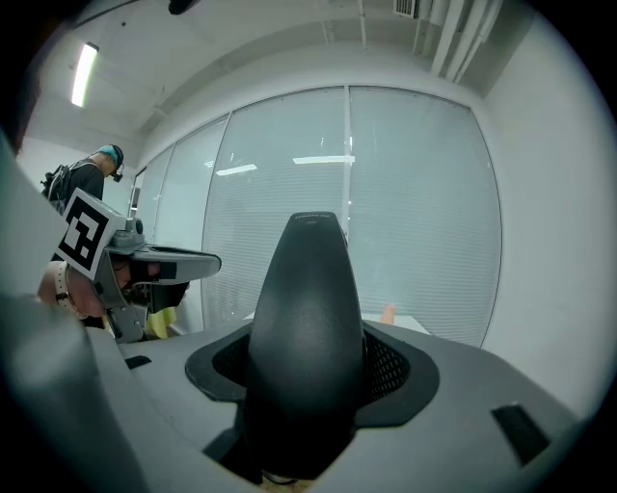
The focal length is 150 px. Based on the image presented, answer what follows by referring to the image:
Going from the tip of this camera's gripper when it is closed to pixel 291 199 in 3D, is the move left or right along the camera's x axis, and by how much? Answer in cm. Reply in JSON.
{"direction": "left", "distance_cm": 9.7}

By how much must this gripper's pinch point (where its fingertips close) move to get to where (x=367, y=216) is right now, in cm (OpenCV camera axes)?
(31.1, -20.5, 61.5)

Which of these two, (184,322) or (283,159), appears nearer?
(283,159)

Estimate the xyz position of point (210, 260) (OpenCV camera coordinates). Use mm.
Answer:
(-123, 19, 160)

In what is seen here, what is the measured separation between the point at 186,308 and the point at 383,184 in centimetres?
177.4

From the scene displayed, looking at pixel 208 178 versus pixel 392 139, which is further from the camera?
pixel 208 178

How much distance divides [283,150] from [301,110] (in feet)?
1.26

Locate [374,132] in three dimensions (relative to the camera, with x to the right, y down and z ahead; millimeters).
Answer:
(400, -696, 718)

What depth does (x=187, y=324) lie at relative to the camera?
1013 mm

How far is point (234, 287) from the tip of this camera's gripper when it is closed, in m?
0.95

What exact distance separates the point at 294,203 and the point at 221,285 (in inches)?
29.67

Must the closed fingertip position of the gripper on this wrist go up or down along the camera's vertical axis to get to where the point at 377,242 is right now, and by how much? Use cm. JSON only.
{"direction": "up", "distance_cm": 6.9}

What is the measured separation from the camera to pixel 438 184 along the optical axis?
2.019 feet

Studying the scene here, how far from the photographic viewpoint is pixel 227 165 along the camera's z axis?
0.95m

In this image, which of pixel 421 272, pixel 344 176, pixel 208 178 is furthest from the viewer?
pixel 208 178

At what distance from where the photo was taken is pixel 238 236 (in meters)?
0.89

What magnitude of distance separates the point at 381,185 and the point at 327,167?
1.053ft

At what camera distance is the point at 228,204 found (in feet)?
3.03

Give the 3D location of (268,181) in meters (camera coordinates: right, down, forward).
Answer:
(-0.259, -0.404, 0.859)

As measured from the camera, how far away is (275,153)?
86.0 centimetres

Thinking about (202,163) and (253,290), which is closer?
(253,290)

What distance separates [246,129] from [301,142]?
1.779ft

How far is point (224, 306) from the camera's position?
0.90 metres

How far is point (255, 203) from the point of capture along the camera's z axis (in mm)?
872

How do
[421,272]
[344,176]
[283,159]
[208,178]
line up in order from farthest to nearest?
[208,178]
[283,159]
[344,176]
[421,272]

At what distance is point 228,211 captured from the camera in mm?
922

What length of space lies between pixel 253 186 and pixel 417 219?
1.00 meters
